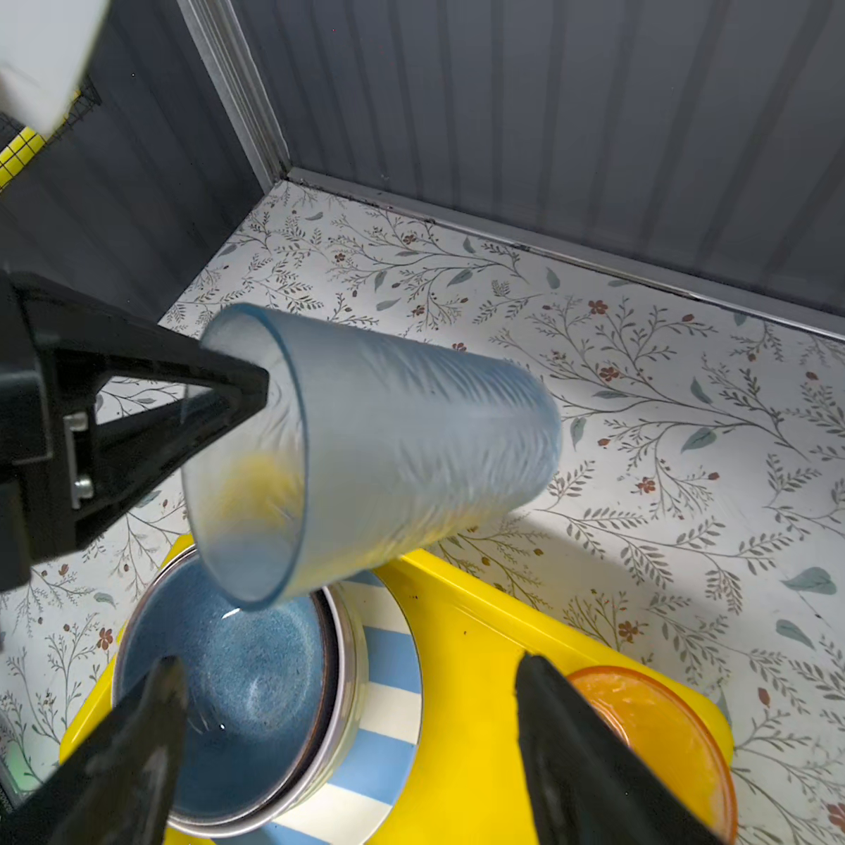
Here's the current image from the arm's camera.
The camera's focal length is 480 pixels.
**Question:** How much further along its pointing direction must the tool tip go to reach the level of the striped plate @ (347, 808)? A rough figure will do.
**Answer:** 11 centimeters

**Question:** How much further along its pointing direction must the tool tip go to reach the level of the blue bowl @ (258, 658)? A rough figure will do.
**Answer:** 16 centimeters

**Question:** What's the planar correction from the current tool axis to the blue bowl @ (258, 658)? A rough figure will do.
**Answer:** left by 6 centimeters, down by 20 centimeters

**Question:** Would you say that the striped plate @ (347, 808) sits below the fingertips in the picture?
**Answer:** yes

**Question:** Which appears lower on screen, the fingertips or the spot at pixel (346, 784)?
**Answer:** the spot at pixel (346, 784)

